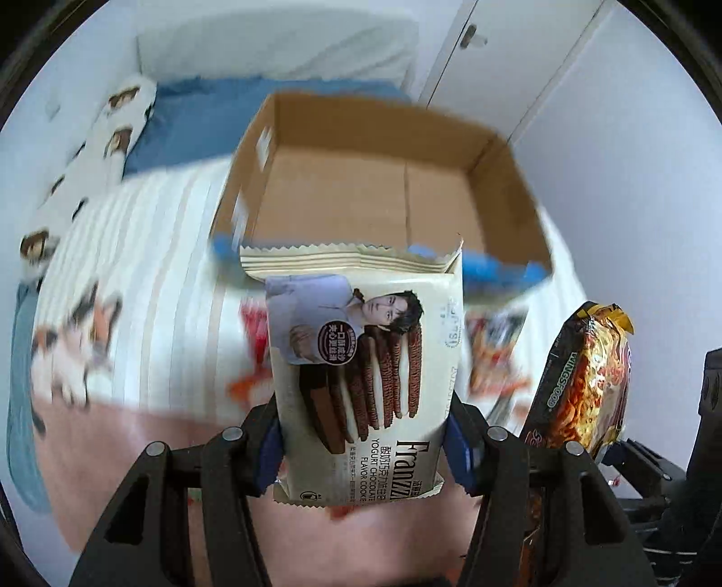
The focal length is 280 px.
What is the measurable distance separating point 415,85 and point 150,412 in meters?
1.979

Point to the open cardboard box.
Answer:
[343, 194]

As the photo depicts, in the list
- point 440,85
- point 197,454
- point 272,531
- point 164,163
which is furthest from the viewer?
point 440,85

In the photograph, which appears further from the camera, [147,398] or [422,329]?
[147,398]

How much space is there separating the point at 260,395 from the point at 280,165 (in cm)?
35.5

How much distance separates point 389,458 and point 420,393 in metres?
0.029

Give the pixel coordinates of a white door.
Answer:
[497, 54]

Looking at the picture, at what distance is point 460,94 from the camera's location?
1.397m

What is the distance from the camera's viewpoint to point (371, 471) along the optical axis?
0.092 metres

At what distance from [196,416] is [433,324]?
306mm

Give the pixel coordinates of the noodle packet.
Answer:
(582, 384)

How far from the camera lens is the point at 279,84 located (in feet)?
3.372

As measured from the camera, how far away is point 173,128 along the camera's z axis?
778 millimetres

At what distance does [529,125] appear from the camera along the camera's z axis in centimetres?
160.7

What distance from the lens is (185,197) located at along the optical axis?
33.4 cm

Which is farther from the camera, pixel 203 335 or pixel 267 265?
pixel 203 335

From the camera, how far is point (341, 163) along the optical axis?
43.0 cm

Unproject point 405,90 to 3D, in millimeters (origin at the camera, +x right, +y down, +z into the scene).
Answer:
(257, -1385, 1333)

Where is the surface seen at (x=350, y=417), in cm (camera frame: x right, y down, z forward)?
(-0.5, 3.5, 8.7)

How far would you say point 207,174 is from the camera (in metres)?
0.344
